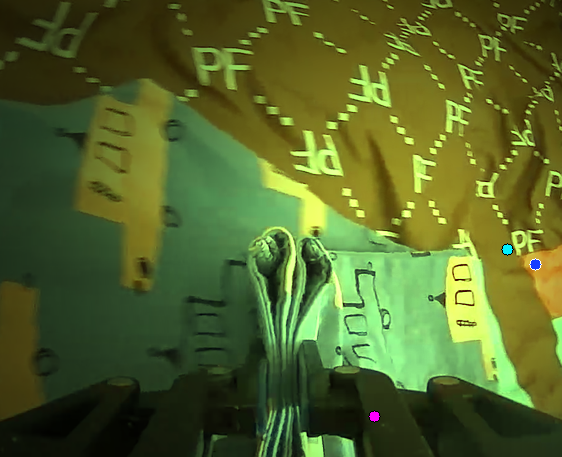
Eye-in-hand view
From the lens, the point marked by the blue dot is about 37.8 cm away.
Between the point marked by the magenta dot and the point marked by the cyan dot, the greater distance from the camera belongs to the point marked by the cyan dot.
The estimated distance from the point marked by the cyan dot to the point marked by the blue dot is 4.0 cm.
